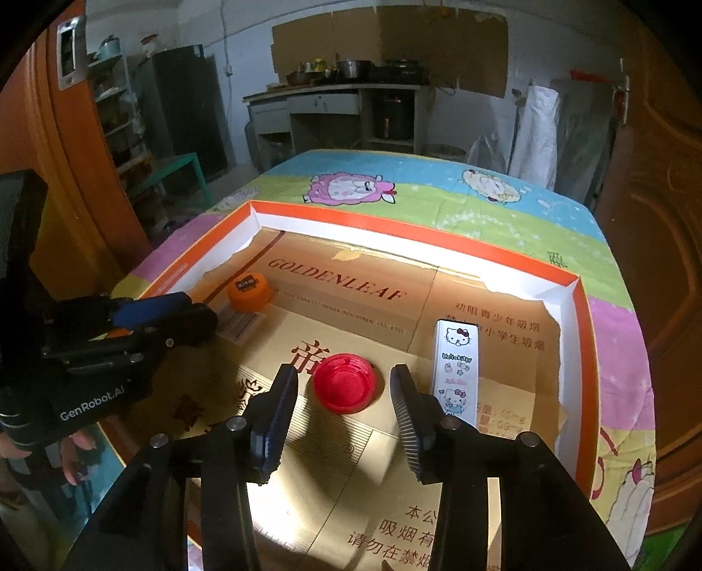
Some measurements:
(1) If the photo is trimmed a little at a time from the bottom, which of the orange cap at <249, 292> or the red cap at <345, 379> gets cut off first?
Solution: The red cap
(2) Cutting away the image from the top down, is the red cap at <345, 379> gone before the orange cap at <249, 292>?
Solution: No
